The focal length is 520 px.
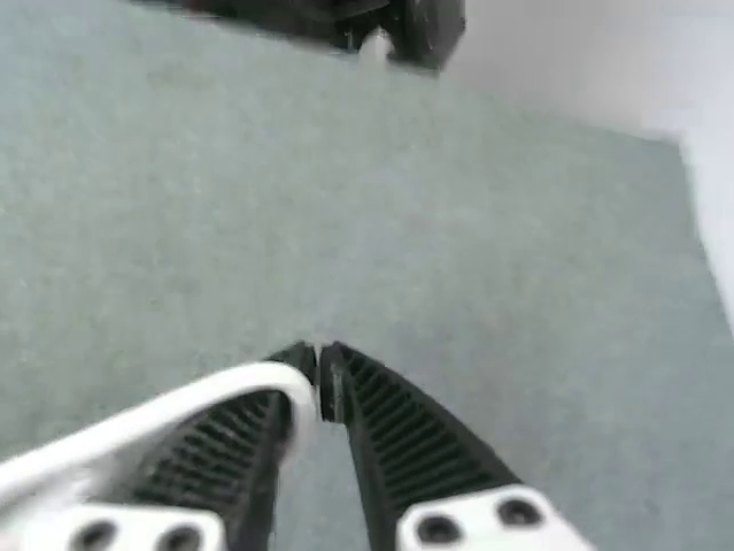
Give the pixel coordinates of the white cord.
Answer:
(148,419)

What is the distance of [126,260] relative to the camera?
1.065ft

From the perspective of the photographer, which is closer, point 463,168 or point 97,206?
point 97,206

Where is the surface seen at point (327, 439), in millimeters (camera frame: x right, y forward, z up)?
(-24, 322, -101)

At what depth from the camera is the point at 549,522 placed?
7.6 cm

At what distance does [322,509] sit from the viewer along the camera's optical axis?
30.9 centimetres

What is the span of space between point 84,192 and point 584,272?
0.373m

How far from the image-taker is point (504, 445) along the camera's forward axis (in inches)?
14.04

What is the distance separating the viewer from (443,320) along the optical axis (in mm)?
375

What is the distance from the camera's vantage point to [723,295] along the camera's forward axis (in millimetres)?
465

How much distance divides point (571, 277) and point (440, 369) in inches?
5.68

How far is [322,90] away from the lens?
41.6 cm

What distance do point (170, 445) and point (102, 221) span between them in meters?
0.276

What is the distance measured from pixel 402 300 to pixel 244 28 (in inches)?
9.94

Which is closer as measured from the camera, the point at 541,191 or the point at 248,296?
the point at 248,296

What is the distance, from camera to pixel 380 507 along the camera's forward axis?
87mm

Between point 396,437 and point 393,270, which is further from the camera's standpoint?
point 393,270

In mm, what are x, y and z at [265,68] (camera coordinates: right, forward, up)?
(-79, 407, 162)
